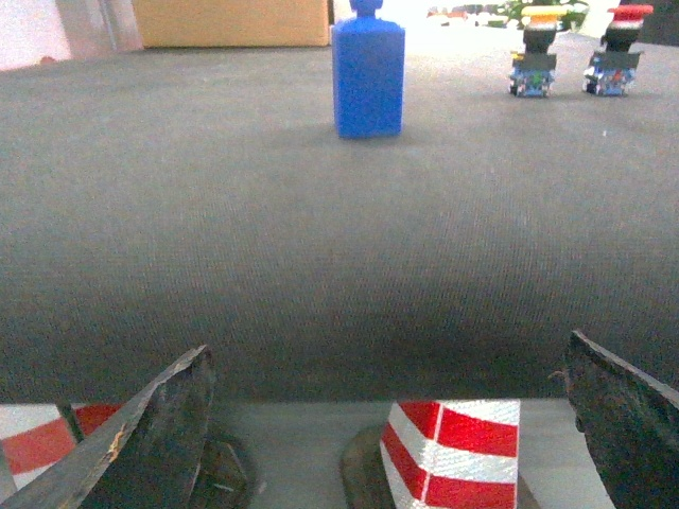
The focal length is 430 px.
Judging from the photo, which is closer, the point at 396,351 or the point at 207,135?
the point at 396,351

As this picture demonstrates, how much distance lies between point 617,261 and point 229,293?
15.3 centimetres

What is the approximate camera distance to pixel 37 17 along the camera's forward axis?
806 mm

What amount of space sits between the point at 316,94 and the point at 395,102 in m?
0.185

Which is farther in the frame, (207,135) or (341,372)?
(207,135)

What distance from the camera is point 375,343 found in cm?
16.6

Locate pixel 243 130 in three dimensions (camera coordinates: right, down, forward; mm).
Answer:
(-80, -102, 324)

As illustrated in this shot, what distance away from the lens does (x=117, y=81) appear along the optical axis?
56.7 centimetres

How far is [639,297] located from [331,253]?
120 millimetres

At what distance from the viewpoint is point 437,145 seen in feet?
0.915

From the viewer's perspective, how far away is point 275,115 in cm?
36.9

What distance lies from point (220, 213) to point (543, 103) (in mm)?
322

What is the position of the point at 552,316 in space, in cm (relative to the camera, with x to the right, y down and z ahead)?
(7.7, 2.0, 16.3)

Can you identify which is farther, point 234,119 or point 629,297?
point 234,119

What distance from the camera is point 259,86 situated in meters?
0.507

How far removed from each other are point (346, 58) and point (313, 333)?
0.186m

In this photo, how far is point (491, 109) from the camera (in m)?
0.365

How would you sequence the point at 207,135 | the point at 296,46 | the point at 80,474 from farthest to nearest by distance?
the point at 296,46 > the point at 207,135 > the point at 80,474

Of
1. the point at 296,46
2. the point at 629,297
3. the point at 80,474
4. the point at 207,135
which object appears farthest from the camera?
the point at 296,46

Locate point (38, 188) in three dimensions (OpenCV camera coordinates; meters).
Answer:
(-0.167, -0.041, 0.229)

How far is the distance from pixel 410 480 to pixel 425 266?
651 millimetres

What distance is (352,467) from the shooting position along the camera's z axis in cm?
94.8

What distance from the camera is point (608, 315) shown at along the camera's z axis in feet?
0.535
